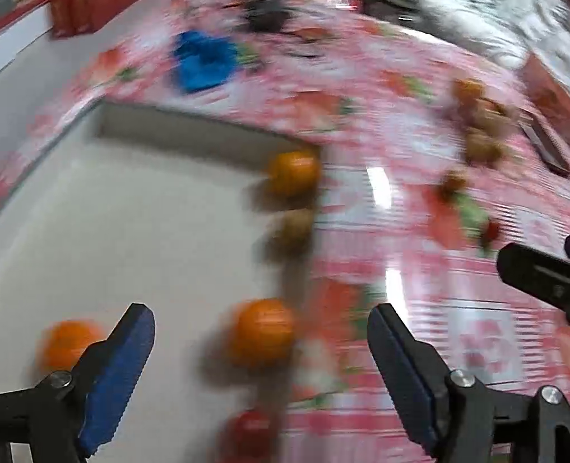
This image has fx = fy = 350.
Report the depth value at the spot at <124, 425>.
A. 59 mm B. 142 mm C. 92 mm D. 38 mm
B
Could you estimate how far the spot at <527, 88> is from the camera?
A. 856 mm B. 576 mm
B
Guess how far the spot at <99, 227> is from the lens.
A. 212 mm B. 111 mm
A
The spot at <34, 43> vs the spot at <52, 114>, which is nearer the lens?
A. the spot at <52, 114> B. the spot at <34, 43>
A
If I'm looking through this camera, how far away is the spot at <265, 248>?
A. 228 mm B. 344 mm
A
